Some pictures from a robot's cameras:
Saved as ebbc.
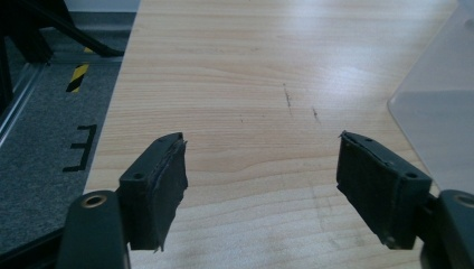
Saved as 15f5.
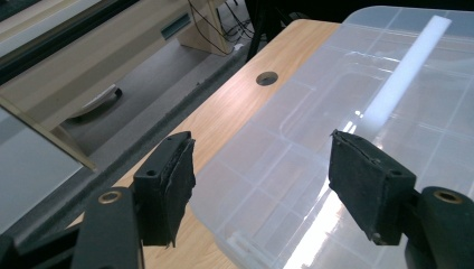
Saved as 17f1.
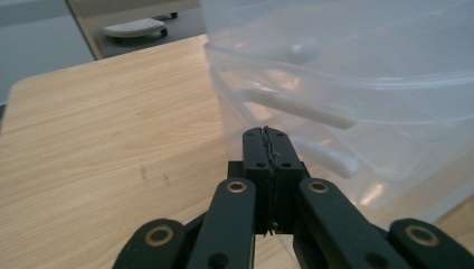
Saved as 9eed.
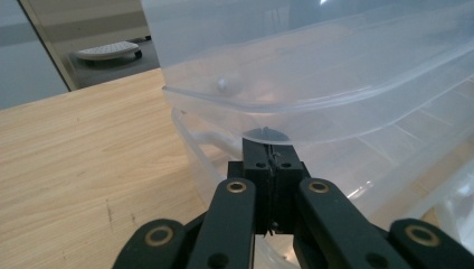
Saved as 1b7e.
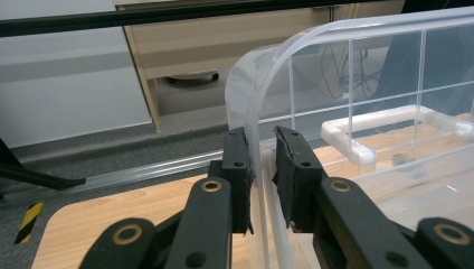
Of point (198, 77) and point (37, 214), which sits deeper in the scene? point (198, 77)
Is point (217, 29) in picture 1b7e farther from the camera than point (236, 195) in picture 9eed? yes
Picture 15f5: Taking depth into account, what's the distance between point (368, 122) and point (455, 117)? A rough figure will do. 34 centimeters
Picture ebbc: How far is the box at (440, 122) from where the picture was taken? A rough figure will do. 17 centimeters
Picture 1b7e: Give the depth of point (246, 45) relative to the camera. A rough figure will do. 129 centimeters
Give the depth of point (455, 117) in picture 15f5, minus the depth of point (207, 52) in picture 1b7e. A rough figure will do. -90 centimeters
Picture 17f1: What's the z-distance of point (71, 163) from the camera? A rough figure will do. 27 centimeters
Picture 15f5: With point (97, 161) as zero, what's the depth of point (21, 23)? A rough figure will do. -43 centimeters
